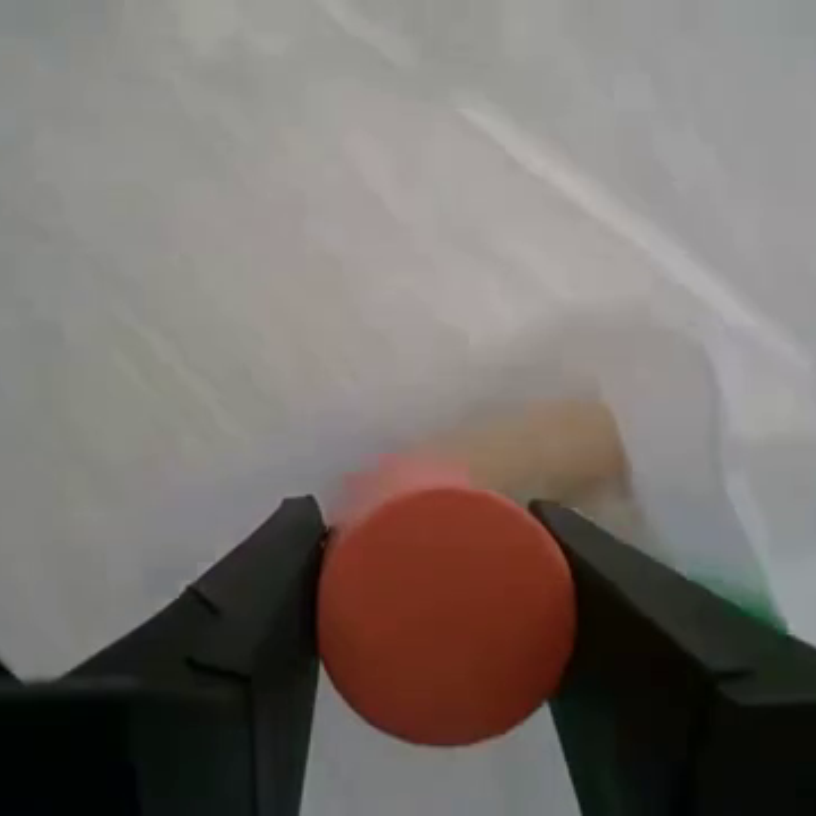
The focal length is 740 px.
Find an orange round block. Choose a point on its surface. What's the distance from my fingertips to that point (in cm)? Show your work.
Where the fingertips would meet: at (429, 530), depth ≈ 10.9 cm
Orange round block: at (443, 608), depth ≈ 7.9 cm
Forward = object depth - fingertip depth = 7.9 - 10.9 = -3.0 cm
Right of the fingertips ≈ -0.1 cm
Down from the fingertips ≈ 0.4 cm
Distance = sqrt(forward^2 + right^2 + down^2) = sqrt((-3.0)^2 + (-0.1)^2 + 0.4^2) = 3.0 cm
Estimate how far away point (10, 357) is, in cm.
26.6
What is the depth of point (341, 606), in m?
0.079
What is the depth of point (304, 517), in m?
0.094
